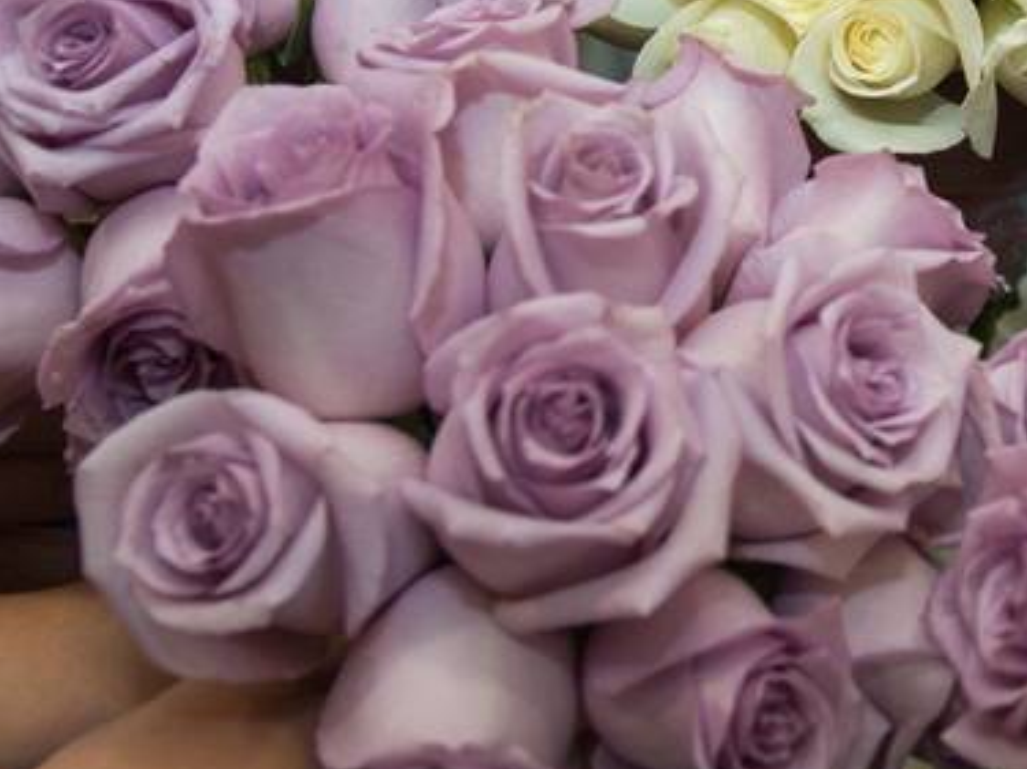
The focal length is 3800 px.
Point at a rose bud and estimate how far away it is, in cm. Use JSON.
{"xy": [247, 532], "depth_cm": 70.4}
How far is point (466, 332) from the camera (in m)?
0.71
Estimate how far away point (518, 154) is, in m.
0.73
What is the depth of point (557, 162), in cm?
73.4
